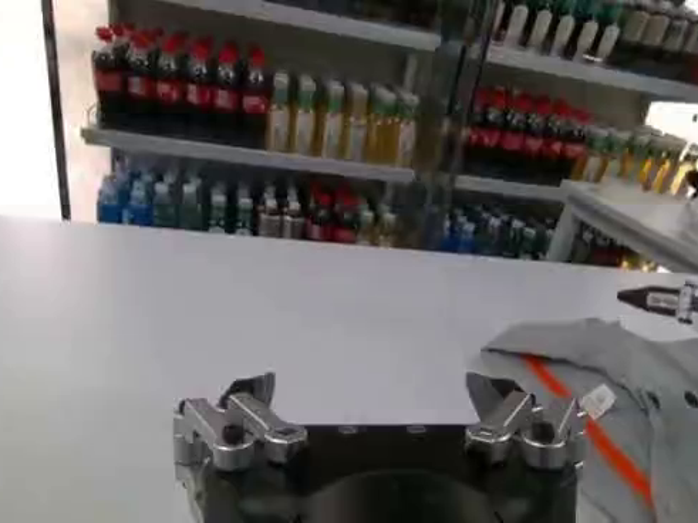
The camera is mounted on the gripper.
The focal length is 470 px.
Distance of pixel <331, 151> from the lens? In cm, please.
The camera is 131.6 centimeters from pixel <331, 151>.
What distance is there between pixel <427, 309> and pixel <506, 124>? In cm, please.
About 107.6 centimeters, straight-line.
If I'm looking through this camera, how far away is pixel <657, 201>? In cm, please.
124.3 centimeters.
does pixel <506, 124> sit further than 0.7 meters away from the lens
Yes.
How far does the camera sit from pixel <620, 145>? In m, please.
Roughly 1.466 meters from the viewpoint.
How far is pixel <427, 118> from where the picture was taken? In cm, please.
Somewhere near 132.7 centimeters.
